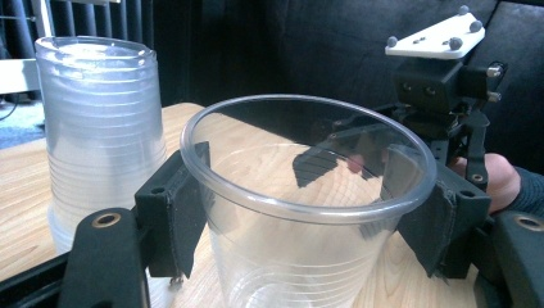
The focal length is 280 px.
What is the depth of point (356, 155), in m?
0.12
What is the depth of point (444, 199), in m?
0.07
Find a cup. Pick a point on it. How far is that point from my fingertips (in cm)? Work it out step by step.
Where the fingertips would meet: at (297, 170), depth ≈ 11.2 cm
Cup: at (295, 218), depth ≈ 6.3 cm
Ahead = object depth - fingertip depth = 6.3 - 11.2 = -4.9 cm
Right of the fingertips ≈ -0.5 cm
Down from the fingertips ≈ 0.8 cm
Total distance = √(ahead² + right² + down²) = √((-4.9)² + (-0.5)² + 0.8²) = 5.0 cm
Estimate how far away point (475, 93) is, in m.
0.17
